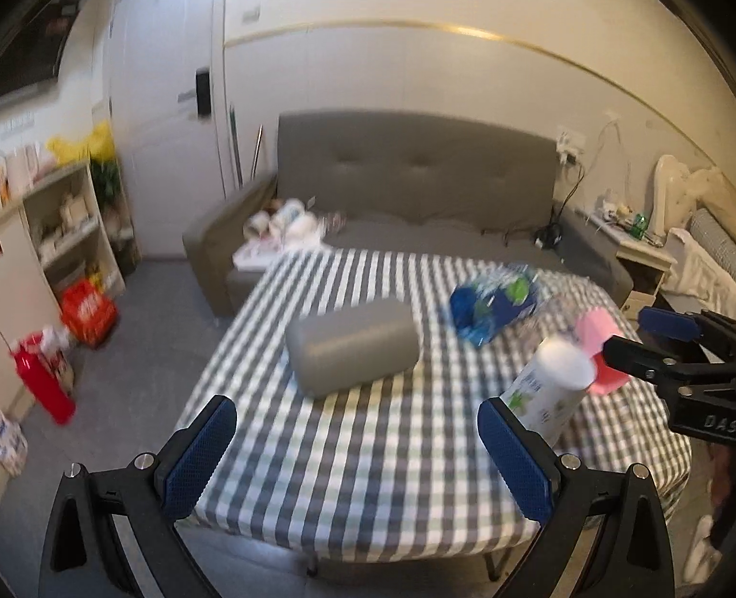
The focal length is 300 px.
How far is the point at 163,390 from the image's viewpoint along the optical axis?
79.6cm

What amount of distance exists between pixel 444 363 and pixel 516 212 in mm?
1038

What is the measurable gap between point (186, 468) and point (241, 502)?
0.484ft

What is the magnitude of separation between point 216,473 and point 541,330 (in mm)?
383

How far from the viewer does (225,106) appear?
1.036 m

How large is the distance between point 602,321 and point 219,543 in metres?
0.854

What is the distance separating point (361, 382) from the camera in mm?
239

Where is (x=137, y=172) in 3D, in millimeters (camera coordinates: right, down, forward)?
(-1349, -778, 1224)

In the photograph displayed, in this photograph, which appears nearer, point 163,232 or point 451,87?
point 451,87

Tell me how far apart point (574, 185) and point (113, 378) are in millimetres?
2136

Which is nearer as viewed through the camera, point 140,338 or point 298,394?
point 298,394

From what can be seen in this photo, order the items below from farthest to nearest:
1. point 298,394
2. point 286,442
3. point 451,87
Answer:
point 451,87 > point 298,394 > point 286,442

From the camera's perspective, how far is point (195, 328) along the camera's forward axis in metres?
1.047

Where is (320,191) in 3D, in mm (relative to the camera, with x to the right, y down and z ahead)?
(-190, -436, 1124)

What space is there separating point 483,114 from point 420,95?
27.2cm

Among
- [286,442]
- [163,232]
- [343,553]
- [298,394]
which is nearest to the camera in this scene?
[343,553]

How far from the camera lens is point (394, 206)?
44.14 inches

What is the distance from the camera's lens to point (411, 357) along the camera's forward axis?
0.800ft

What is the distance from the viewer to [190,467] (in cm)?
6.2

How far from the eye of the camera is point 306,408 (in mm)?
237

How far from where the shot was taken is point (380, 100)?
3.312 ft

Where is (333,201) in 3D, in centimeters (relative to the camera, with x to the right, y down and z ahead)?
(-13.8, -39.2, 113.5)

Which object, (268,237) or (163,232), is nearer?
(268,237)
